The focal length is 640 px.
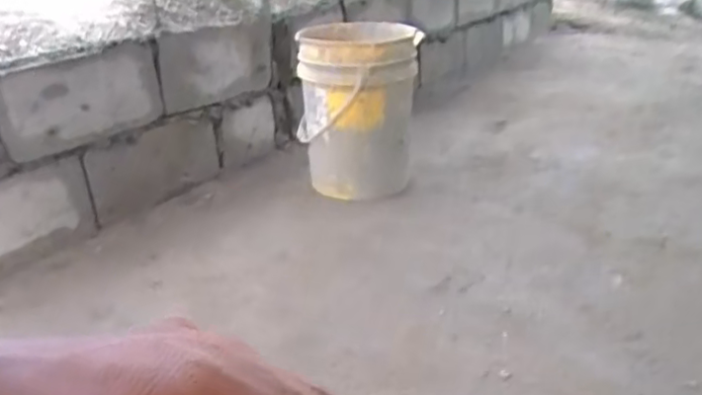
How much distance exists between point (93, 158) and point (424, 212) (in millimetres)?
825

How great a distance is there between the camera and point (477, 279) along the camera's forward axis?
1342 millimetres

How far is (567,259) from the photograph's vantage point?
4.468 feet

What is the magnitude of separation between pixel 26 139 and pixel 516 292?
1052 millimetres

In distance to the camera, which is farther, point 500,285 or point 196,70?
point 196,70

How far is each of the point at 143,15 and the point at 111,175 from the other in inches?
47.17

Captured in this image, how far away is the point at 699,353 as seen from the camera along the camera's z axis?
1042 mm

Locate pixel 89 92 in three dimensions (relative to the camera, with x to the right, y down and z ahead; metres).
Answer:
(-0.587, -0.236, 1.446)

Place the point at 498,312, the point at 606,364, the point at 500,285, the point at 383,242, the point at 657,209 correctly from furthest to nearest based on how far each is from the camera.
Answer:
1. the point at 657,209
2. the point at 383,242
3. the point at 500,285
4. the point at 498,312
5. the point at 606,364

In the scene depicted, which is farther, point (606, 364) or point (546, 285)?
point (546, 285)

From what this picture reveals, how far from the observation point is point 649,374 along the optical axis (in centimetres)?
101.1

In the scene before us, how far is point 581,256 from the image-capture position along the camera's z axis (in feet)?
4.49

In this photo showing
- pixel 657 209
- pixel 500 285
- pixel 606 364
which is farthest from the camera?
pixel 657 209

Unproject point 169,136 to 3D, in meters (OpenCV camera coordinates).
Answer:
(-0.461, -0.154, 1.637)

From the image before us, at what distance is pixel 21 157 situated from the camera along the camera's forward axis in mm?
1359

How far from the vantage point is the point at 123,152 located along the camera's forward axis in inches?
61.33

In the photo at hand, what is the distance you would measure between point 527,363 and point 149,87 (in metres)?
1.08

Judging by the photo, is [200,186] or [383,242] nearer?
[383,242]

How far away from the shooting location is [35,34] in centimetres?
230.8

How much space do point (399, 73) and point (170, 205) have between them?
65.5 cm

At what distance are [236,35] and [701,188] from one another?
1.34 meters

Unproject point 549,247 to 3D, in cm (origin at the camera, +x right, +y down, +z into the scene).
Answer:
(43.3, 10.9, 140.8)

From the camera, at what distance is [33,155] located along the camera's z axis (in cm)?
137.4
